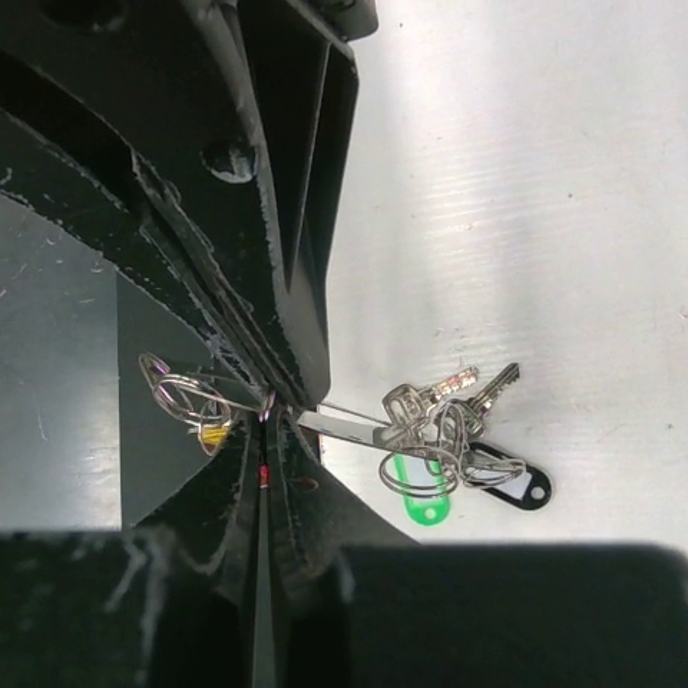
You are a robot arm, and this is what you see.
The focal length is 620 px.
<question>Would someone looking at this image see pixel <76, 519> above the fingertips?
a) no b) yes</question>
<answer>a) no</answer>
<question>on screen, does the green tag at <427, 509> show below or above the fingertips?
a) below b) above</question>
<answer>a) below</answer>
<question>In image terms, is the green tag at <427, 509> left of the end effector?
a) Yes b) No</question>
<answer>b) No</answer>
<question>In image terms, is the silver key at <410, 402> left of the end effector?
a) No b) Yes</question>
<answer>a) No</answer>
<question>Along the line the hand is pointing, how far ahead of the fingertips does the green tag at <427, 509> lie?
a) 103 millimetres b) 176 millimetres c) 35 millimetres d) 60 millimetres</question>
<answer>d) 60 millimetres</answer>
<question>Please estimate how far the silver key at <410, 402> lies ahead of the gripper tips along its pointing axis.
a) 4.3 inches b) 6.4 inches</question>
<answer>a) 4.3 inches</answer>
